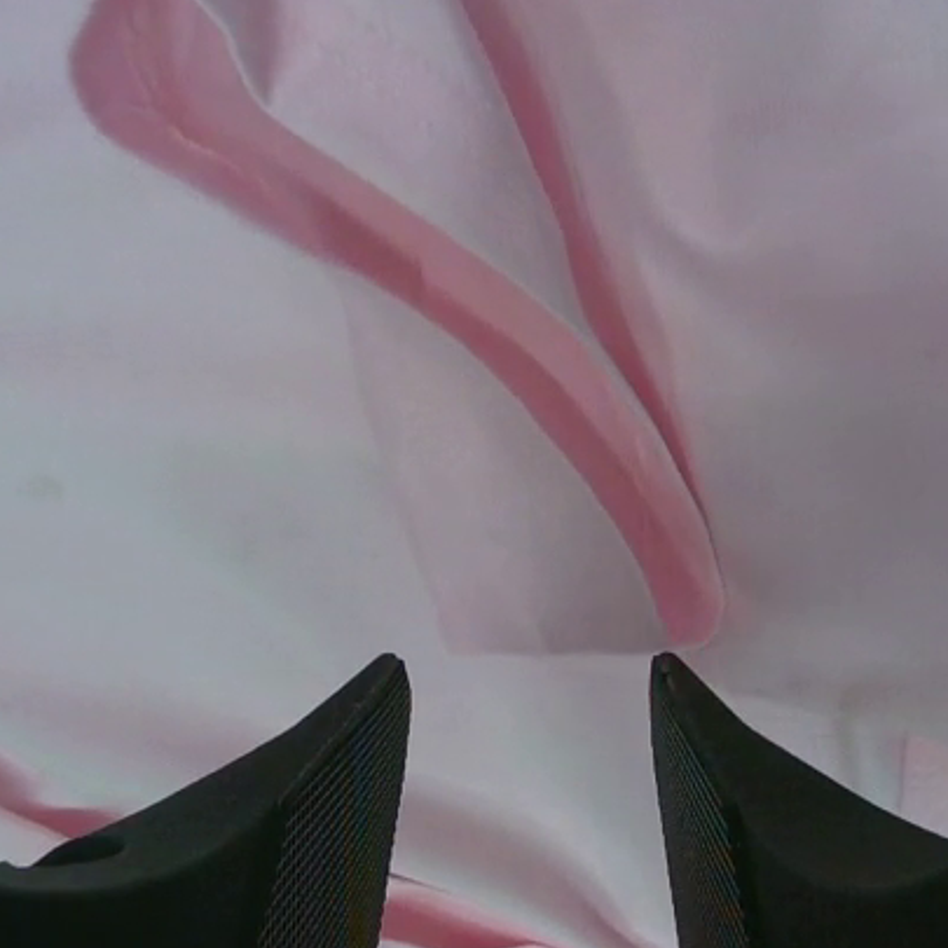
Operator: Is the fabric at (520, 338) less than 0.17 m away from the gripper tips or not?
(A) No
(B) Yes
Robot: B
